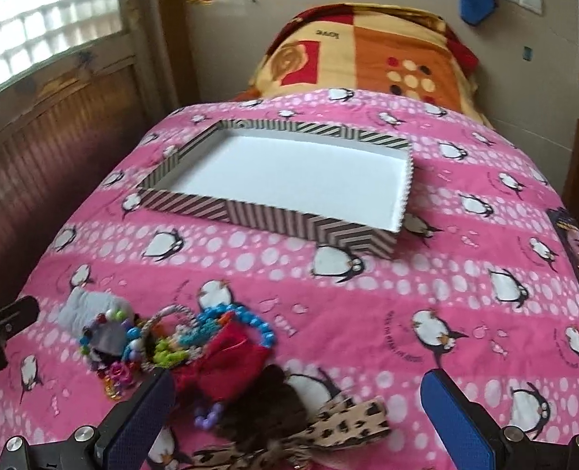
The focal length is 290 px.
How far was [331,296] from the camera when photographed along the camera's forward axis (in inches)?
9.79

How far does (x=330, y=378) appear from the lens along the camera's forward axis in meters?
0.19

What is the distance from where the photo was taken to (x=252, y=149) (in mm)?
461

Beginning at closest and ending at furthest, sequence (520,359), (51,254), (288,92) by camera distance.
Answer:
(520,359) < (51,254) < (288,92)

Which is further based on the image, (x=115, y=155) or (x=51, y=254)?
(x=115, y=155)

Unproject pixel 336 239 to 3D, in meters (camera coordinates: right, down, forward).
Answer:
(0.046, 0.004, 0.285)

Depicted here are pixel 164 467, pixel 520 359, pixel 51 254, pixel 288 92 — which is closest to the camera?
pixel 164 467

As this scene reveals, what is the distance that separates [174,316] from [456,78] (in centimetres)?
76.2

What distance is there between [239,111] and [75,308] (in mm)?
504

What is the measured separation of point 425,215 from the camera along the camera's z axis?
1.079 feet

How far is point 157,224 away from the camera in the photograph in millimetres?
344

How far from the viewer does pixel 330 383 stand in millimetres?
191

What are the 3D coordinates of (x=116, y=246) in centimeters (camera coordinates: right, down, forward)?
(-21.6, 0.6, 32.2)

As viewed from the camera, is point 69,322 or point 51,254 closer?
point 69,322

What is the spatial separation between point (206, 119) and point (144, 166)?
0.18m

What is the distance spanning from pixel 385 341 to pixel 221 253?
0.18 meters

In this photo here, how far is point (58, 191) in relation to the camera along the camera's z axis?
46.5 cm

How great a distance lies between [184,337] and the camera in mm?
204

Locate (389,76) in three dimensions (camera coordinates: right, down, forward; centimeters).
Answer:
(21.9, -37.1, 56.9)

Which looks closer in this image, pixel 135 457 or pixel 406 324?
pixel 135 457

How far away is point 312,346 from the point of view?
8.45 inches

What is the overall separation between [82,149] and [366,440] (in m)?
0.71

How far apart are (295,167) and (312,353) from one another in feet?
0.90
